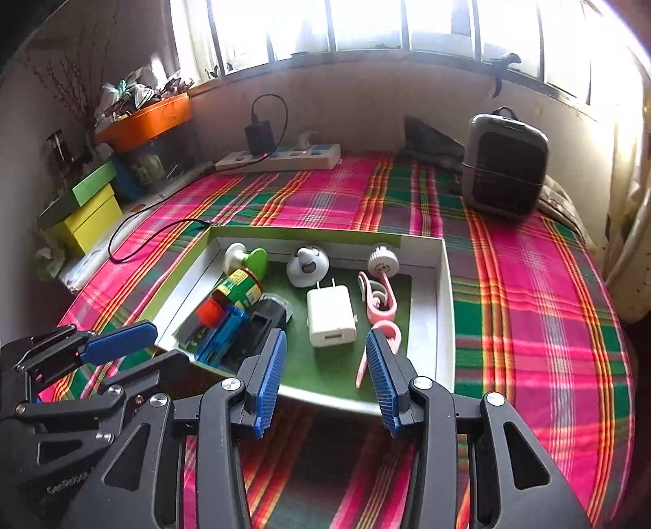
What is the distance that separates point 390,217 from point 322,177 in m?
0.159

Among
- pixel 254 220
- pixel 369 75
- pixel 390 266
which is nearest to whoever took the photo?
pixel 390 266

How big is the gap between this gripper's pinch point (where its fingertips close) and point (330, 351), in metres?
0.053

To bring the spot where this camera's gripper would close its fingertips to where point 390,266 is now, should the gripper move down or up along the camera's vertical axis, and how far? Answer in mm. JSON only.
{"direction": "up", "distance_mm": 42}

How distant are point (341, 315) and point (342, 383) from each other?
0.048 metres

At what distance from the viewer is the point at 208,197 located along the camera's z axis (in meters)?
0.396

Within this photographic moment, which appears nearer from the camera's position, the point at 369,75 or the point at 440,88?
the point at 440,88

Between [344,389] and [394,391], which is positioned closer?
[394,391]

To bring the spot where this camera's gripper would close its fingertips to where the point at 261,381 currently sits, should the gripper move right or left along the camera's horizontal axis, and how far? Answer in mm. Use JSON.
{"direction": "left", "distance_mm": 23}

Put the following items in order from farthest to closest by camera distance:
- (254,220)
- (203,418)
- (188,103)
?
(188,103) → (254,220) → (203,418)

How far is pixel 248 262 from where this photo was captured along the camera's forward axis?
8.35 inches

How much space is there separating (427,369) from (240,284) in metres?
0.157

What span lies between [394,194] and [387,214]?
5.6 centimetres

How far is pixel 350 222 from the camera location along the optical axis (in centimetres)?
29.0

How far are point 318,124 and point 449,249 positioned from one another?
15.07 inches

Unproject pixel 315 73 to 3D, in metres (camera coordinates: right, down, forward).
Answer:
(-0.017, -0.395, 0.379)

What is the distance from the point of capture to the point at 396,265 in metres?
0.204

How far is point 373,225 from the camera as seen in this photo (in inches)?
11.06

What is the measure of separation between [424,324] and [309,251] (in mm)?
113

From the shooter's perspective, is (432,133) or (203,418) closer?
(203,418)

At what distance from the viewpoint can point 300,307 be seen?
20.8 centimetres

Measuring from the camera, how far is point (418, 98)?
355mm

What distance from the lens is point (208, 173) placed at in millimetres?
495

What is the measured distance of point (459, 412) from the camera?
66mm

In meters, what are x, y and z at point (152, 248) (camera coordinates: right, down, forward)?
(-0.258, -0.037, 0.312)

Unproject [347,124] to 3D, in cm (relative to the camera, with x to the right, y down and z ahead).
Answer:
(4.7, -29.9, 43.8)

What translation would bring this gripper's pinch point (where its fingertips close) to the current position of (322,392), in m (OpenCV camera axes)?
(-0.002, 0.044, 0.027)
